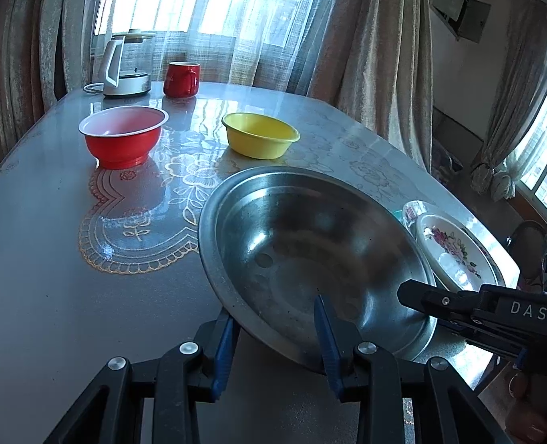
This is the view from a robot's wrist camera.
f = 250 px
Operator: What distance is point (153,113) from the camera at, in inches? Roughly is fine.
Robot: 11 inches.
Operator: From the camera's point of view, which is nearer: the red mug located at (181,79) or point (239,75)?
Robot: The red mug located at (181,79).
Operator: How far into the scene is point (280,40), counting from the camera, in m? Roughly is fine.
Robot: 0.95 meters.
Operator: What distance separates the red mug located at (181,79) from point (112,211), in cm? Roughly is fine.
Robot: 44 centimeters.
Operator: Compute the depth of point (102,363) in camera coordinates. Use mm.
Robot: 101 millimeters.
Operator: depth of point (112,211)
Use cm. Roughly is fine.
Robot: 20 centimeters.
